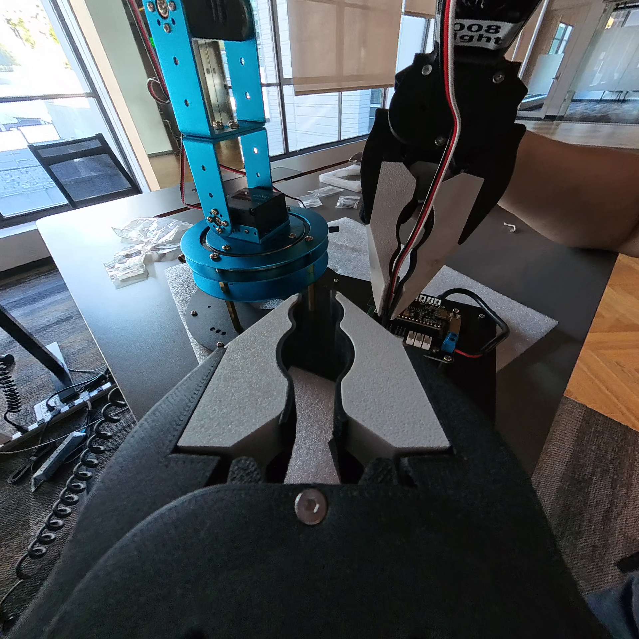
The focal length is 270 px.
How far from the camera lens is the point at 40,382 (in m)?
1.519

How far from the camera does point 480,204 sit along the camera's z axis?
0.166 metres

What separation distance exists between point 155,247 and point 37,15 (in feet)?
11.207

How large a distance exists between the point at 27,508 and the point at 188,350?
150.4 cm

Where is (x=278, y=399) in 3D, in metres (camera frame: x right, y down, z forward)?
(-0.012, 0.023, 0.076)

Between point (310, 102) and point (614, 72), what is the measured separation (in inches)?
210.03

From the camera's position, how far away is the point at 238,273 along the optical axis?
0.189 metres

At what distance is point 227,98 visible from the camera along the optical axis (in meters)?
2.787

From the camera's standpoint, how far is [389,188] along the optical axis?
0.177m

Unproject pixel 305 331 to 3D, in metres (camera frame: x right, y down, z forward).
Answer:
(-0.012, 0.010, 0.233)

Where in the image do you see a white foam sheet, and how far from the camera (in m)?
(512, 311), 0.252 m

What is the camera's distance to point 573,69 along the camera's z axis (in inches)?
192.23

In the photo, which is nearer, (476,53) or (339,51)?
(476,53)

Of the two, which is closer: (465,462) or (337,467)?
(465,462)

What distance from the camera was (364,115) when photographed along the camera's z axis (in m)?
4.834

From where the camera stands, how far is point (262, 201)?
199 millimetres

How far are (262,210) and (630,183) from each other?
14.27 inches

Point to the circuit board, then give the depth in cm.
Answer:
[425,321], 19.5 cm

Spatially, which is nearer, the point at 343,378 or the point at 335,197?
the point at 343,378

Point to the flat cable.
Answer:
(428, 207)

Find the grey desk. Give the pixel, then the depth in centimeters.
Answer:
(113, 323), 26.6 centimeters
